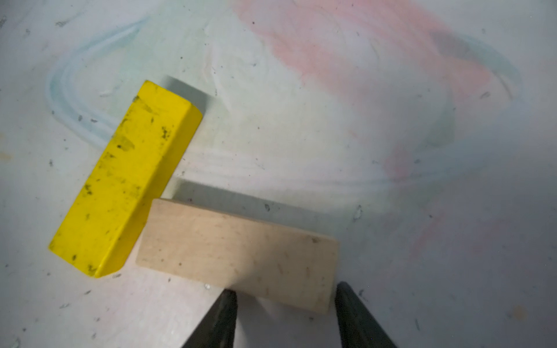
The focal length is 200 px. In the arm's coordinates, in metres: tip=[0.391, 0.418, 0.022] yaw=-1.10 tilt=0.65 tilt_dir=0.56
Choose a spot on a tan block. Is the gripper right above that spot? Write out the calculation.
Tan block: pixel (238, 250)
Where the gripper would land: (281, 291)
Offset right in the image ≈ -0.018 m
Offset up in the image ≈ 0.019 m
Image right, in the arm's axes = (cos(yaw), sin(yaw)) = (cos(-1.10), sin(-1.10)) = (0.454, -0.891)
Image up, in the arm's axes = (-sin(yaw), cos(yaw)) = (0.891, 0.454)
Move = offset right × image right + offset up × image up = -0.018 × (0.454, -0.891) + 0.019 × (0.891, 0.454) = (0.009, 0.025) m
New position = tip + move = (0.391, 0.418) + (0.009, 0.025) = (0.400, 0.443) m
Distance to move = √(0.009² + 0.025²) = 0.027 m
Lined up (within 0.02 m)? 0.027 ≥ 0.02, so no
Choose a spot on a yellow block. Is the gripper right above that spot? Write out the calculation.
Yellow block: pixel (126, 180)
Where the gripper would land: (281, 291)
Offset right in the image ≈ -0.078 m
Offset up in the image ≈ 0.049 m
Image right, in the arm's axes = (cos(yaw), sin(yaw)) = (cos(-1.10), sin(-1.10)) = (0.454, -0.891)
Image up, in the arm's axes = (-sin(yaw), cos(yaw)) = (0.891, 0.454)
Move = offset right × image right + offset up × image up = -0.078 × (0.454, -0.891) + 0.049 × (0.891, 0.454) = (0.008, 0.092) m
New position = tip + move = (0.391, 0.418) + (0.008, 0.092) = (0.399, 0.510) m
Distance to move = √(0.008² + 0.092²) = 0.092 m
Lined up (within 0.02 m)? 0.092 ≥ 0.02, so no
